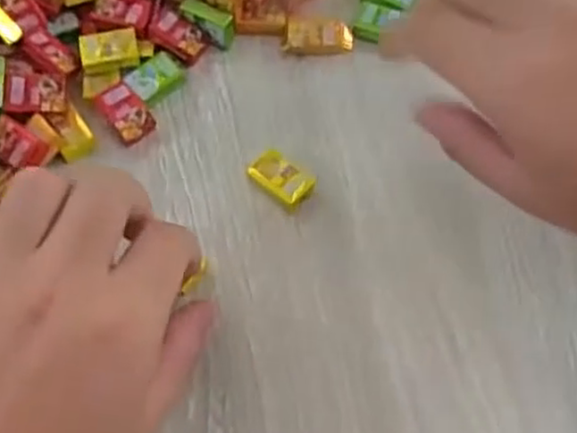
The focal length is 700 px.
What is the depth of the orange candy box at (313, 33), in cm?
33.9
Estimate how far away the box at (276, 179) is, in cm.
31.1
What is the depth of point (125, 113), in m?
0.315
